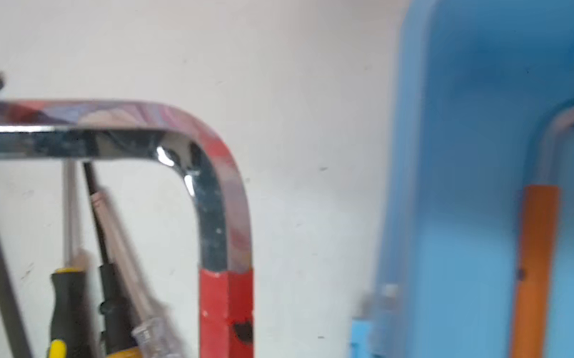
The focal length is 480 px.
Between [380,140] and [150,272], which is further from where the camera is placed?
[150,272]

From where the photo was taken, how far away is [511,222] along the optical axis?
19.7 cm

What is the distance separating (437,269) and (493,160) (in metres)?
0.05

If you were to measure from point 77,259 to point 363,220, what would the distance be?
15.4 centimetres

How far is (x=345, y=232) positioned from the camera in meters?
0.21

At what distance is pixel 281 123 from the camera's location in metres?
0.23

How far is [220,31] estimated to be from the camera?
0.24 metres

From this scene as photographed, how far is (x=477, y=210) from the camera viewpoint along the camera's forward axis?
0.20m

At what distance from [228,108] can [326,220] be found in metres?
0.07

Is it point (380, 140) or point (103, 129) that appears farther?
point (380, 140)

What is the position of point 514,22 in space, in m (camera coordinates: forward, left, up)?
(0.171, -0.072, 0.047)

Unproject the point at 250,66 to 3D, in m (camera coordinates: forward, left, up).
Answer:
(0.236, 0.020, 0.051)

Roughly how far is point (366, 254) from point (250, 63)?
101 millimetres

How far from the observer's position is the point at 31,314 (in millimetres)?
254

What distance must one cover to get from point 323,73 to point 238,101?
43mm

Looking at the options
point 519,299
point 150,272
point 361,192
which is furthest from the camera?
point 150,272

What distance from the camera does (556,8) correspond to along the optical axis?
0.16m

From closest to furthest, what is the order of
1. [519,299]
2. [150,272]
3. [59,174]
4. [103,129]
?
1. [103,129]
2. [519,299]
3. [150,272]
4. [59,174]

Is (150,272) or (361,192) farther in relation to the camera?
(150,272)

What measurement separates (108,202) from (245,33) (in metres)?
0.11

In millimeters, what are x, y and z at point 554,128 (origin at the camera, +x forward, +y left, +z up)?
(197, -98, 17)

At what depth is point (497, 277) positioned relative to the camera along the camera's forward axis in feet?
0.64

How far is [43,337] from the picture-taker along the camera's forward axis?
0.25m
